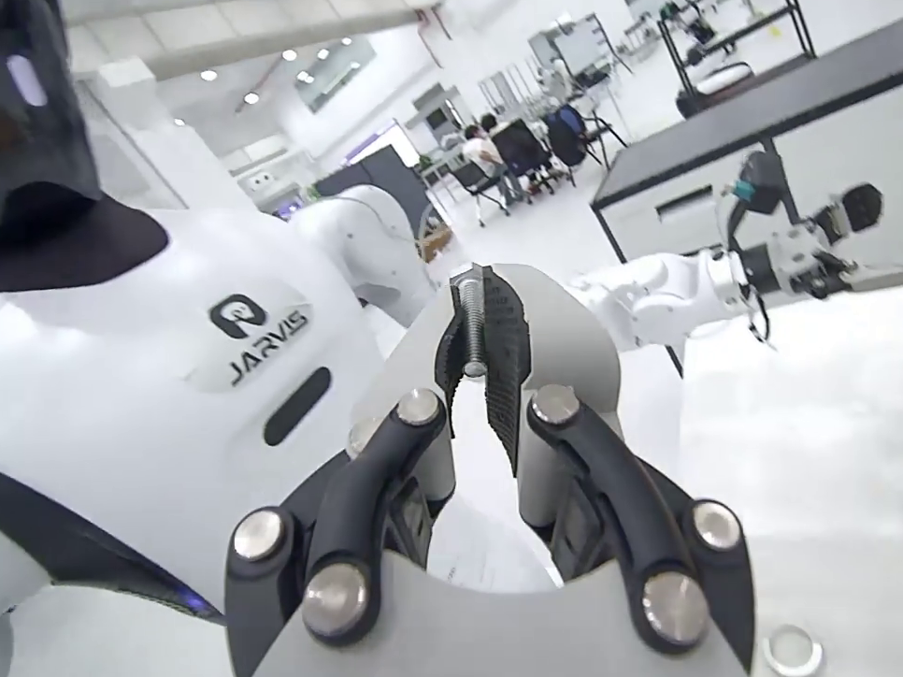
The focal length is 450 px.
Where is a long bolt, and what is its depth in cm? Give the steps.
Position in the image: (469, 287)
Endpoints: (469, 277), (477, 377)
Size in the image = sqrt((477 - 469)**2 + (377 - 277)**2) = 100 px
Physical size ~ 2.8 cm
Distance = focal length * physical size / size in the image = 450 * 2.8 / 100 = 12.6 cm
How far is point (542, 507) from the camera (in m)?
0.09
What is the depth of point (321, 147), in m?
6.25
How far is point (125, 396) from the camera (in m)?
0.26
